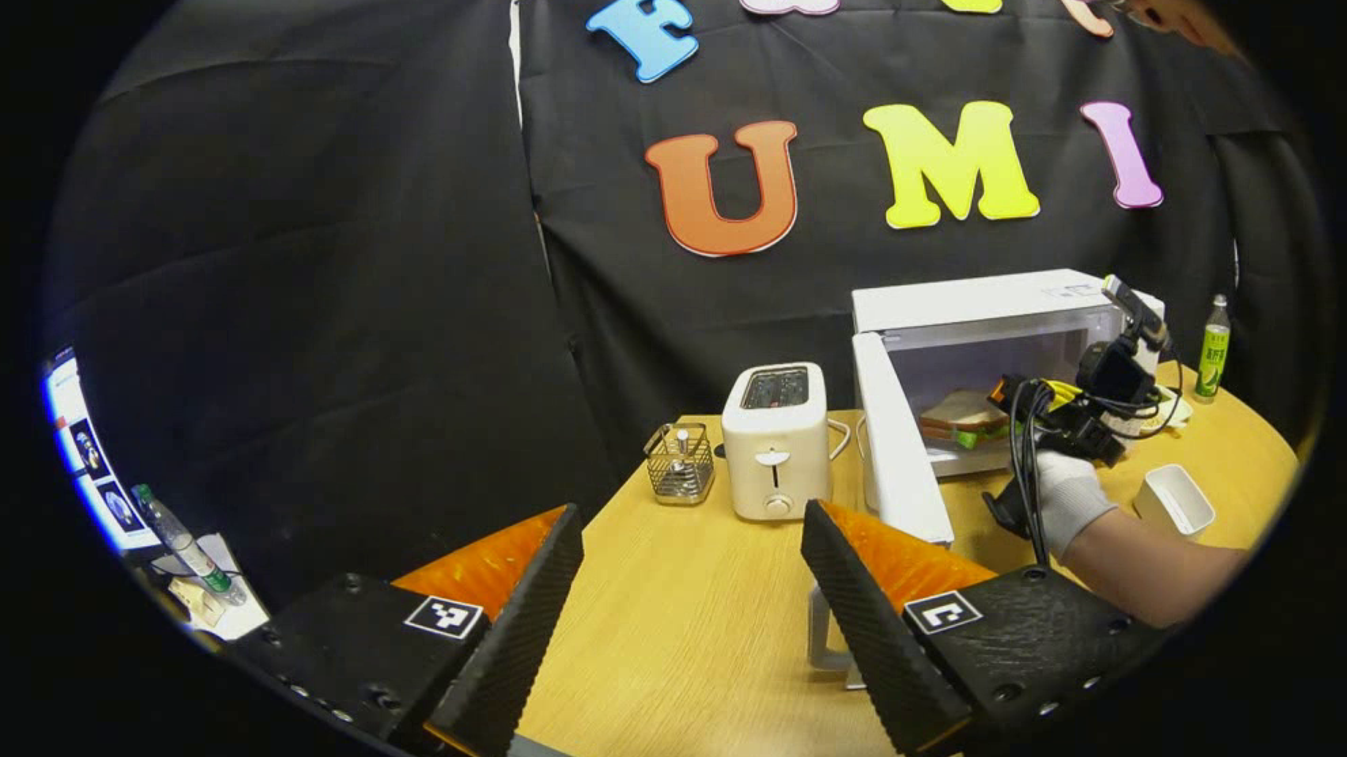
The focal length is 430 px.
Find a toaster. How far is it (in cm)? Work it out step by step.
Pixel: (774, 441)
Endpoints: (723, 447), (827, 438)
Size in pixels = sqrt((827 - 723)^2 + (447 - 438)^2) = 104 px
True size ≈ 11.6 cm
Depth = focal length * true size / size in pixels = 430 * 11.6 / 104 = 48.0 cm
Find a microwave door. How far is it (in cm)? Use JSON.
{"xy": [903, 454], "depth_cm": 21.2}
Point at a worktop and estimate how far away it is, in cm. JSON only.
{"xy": [678, 634], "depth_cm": 31.3}
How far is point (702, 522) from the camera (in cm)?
49.8
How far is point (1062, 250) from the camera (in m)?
0.65
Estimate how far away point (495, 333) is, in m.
0.75
